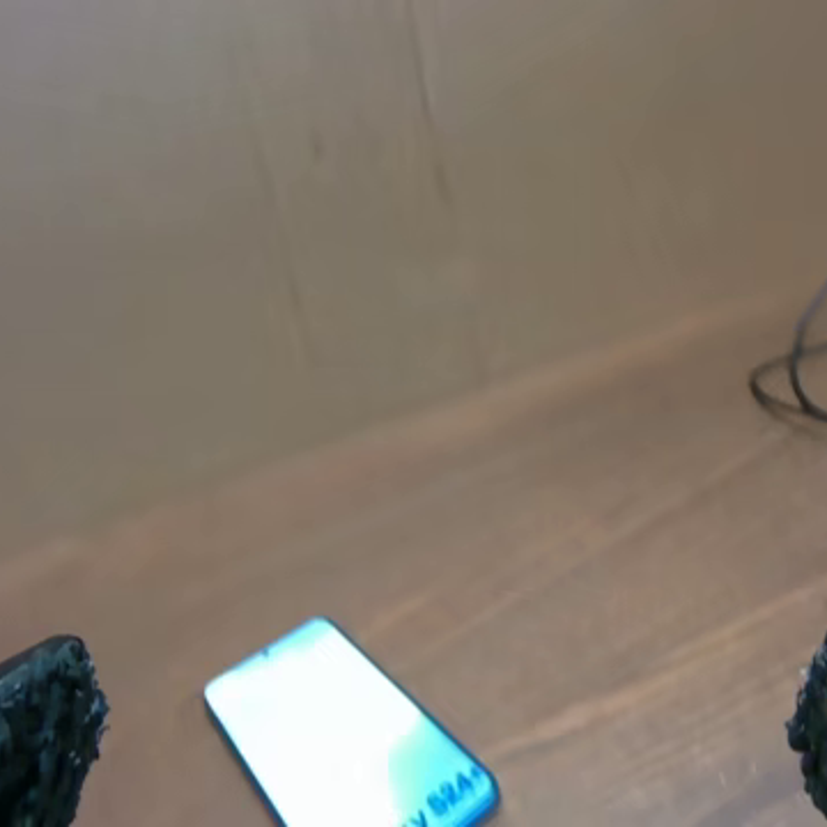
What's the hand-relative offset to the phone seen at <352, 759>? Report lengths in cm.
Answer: 4.6 to the left; 19.4 down; 14.5 forward
